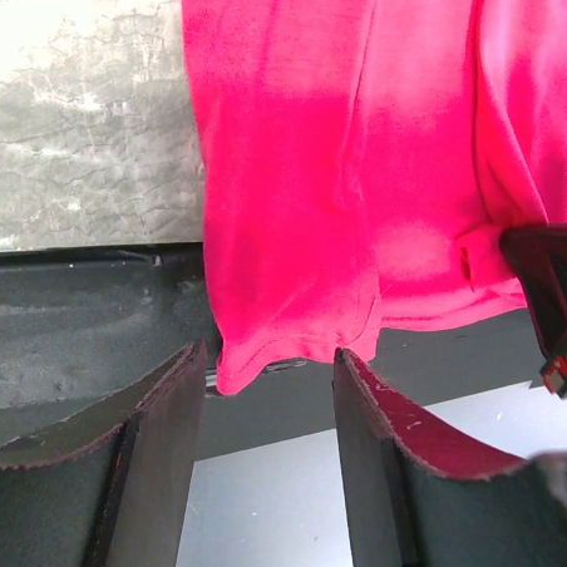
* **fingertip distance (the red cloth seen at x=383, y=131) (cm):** 12.8
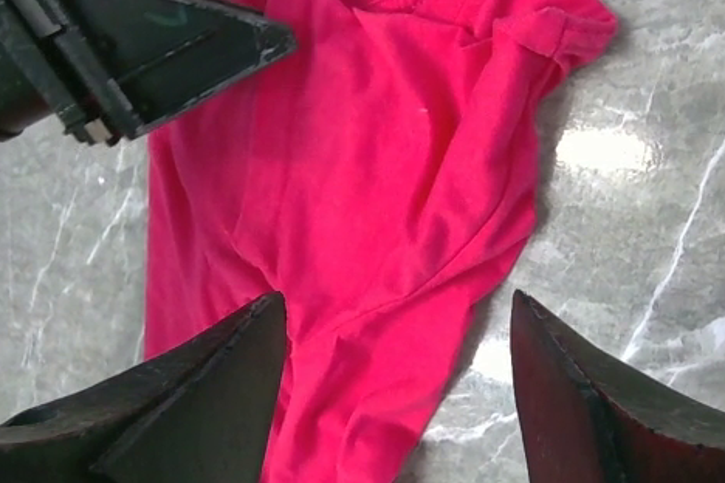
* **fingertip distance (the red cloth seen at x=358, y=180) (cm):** 15.2
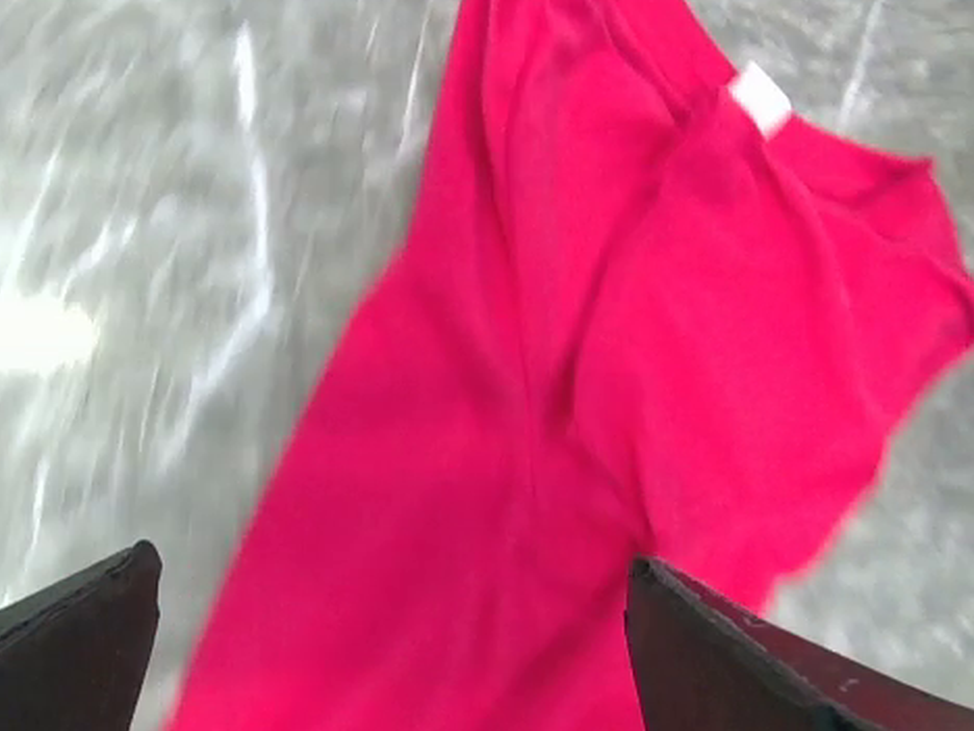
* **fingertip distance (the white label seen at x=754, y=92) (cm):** 28.2
